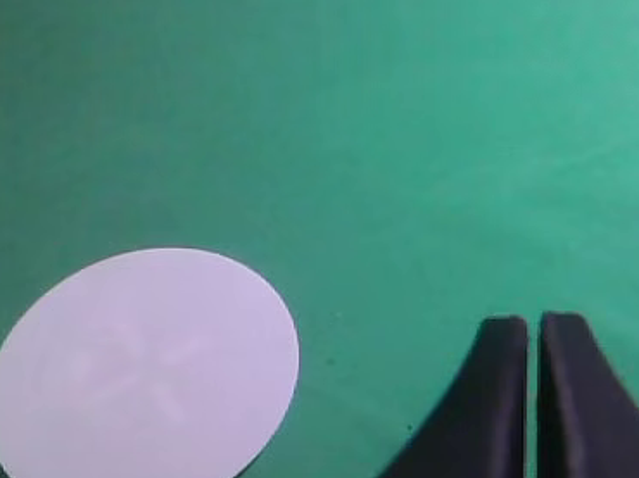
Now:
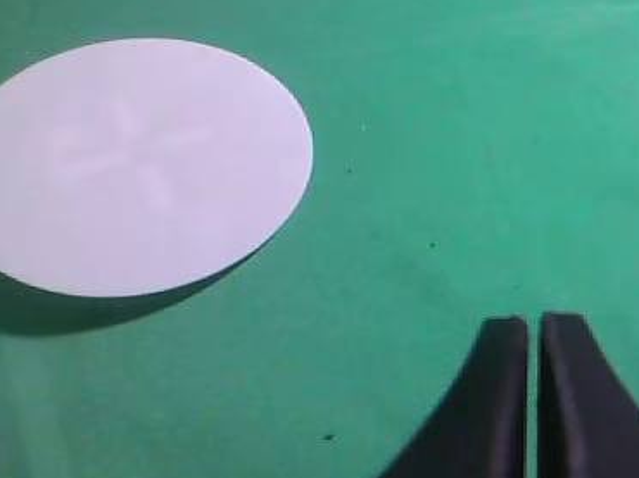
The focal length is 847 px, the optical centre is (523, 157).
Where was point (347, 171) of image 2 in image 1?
[330, 361]
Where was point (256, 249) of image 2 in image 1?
[261, 452]
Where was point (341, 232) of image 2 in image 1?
[331, 424]
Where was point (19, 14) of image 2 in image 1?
[15, 229]
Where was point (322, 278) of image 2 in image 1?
[320, 472]
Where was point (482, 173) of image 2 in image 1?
[446, 349]
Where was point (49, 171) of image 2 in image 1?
[72, 402]
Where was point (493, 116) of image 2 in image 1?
[450, 288]
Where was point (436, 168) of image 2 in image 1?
[405, 348]
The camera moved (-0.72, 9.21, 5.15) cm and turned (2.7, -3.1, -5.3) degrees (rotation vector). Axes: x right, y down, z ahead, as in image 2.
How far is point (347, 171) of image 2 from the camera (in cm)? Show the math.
Same point in image 1: (330, 361)
Lens distortion: small
With the camera's turn undone = (330, 361) rotated by (-2.7, 3.1, 5.3) degrees = (356, 384)
Shift in y = 384 - 171 = 213 px
Pixels from centre = 384 - 157 = 227 px
Depth = (focal length · move down - pixels from centre · move ahead) / shift = (847 · 9.21 - 227 · 5.15) / 213 = (7800.87 - 1169.05) / 213 = 6631.82 / 213 = 31.1 cm
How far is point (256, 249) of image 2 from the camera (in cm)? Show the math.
Same point in image 1: (261, 452)
Lens distortion: small
With the camera's turn undone = (261, 452) rotated by (-2.7, 3.1, 5.3) degrees = (279, 469)
Shift in y = 469 - 249 = 220 px
Pixels from centre = 469 - 157 = 312 px
Depth = (focal length · move down - pixels from centre · move ahead) / shift = (847 · 9.21 - 312 · 5.15) / 220 = (7800.87 - 1606.8) / 220 = 6194.07 / 220 = 28.2 cm
